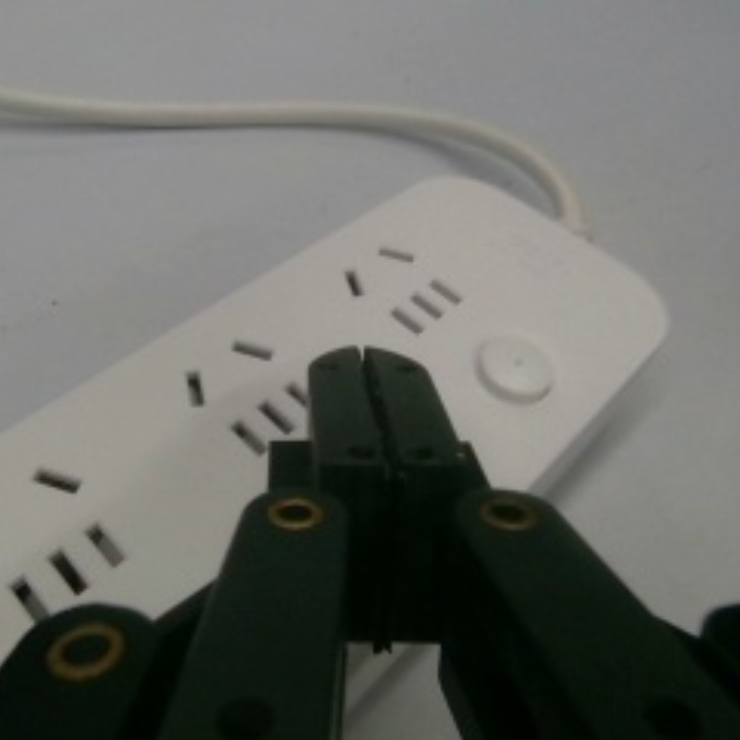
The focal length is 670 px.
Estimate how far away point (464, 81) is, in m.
0.254
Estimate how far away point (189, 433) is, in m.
0.115
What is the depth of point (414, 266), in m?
0.145
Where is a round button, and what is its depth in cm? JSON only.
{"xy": [513, 362], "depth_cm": 12.9}
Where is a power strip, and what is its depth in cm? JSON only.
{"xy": [81, 516], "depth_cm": 10.4}
